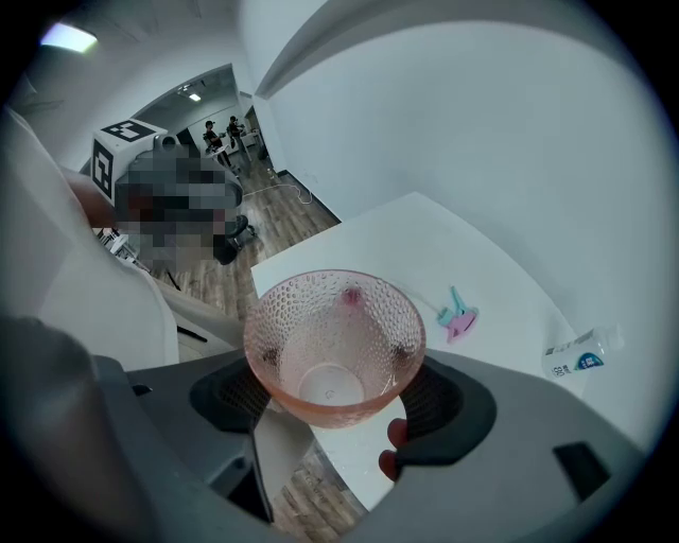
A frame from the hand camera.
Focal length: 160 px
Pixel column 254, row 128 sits 3418 mm from the camera.
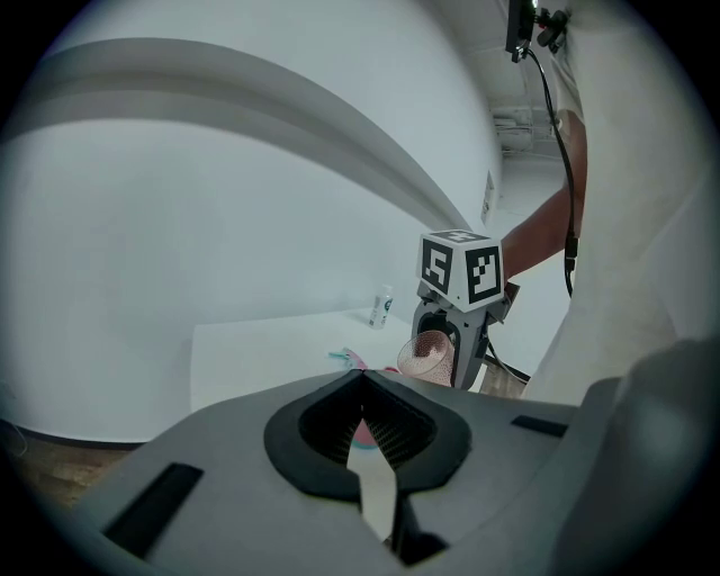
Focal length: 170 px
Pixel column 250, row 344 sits 394 mm from the camera.
